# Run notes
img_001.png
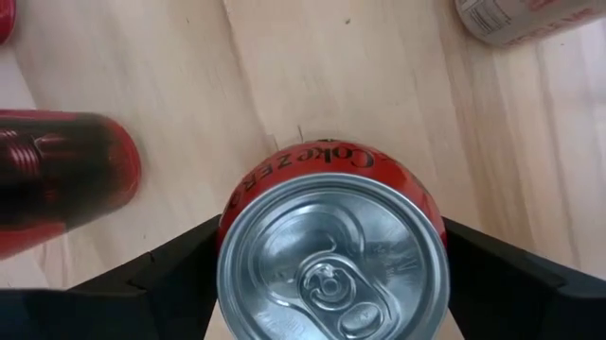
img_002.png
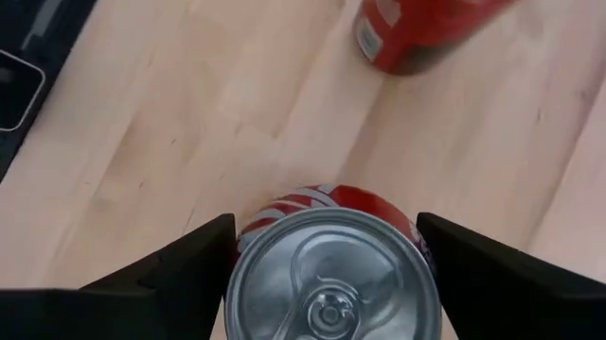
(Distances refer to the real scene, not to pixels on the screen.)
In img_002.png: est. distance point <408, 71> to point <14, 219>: 27 cm.
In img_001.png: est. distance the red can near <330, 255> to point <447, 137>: 14 cm.
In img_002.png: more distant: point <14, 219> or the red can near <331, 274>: Point <14, 219>.
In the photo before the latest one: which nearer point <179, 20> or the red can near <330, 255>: The red can near <330, 255>.
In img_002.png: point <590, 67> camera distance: 21 cm.
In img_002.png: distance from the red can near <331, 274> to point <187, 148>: 15 cm.
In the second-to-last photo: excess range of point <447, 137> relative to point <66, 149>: 4 cm.
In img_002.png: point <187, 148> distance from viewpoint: 19 cm.
